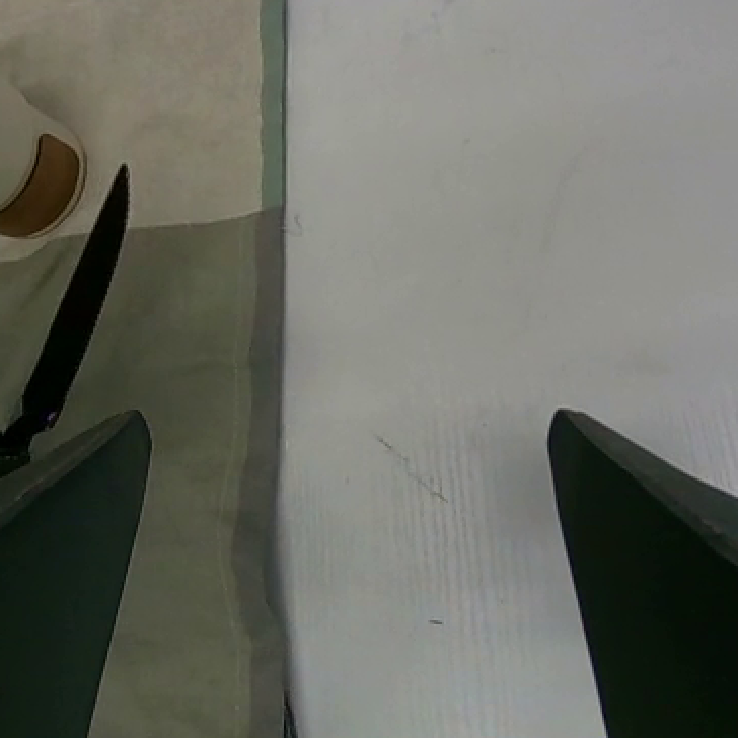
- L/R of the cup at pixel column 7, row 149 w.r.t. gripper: left
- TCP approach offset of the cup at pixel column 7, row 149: 0.210m
